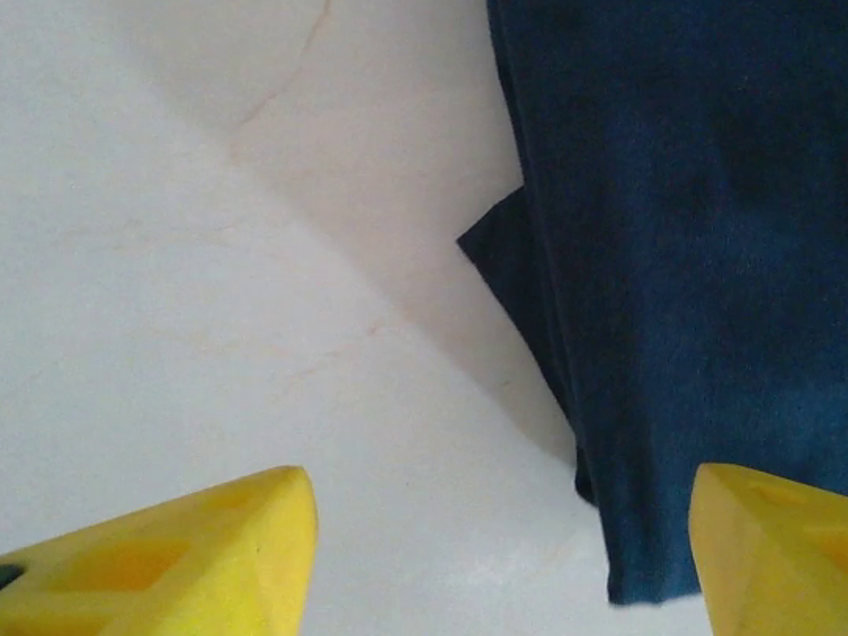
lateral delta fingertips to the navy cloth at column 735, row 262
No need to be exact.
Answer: Right 6 centimetres.
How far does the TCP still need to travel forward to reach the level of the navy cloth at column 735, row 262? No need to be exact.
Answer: 7 centimetres.
